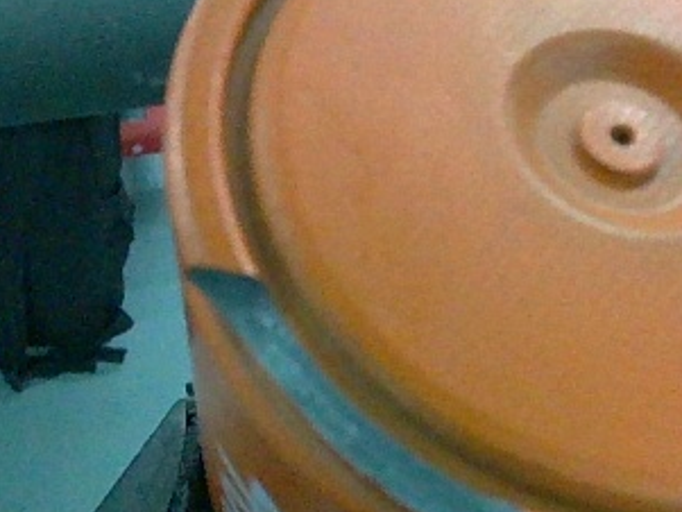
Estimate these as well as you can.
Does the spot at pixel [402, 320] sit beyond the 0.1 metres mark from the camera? no
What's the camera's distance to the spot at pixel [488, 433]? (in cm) 6 centimetres from the camera.
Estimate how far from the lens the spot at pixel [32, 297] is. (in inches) Maybe 43 inches.
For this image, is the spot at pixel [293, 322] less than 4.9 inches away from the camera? yes
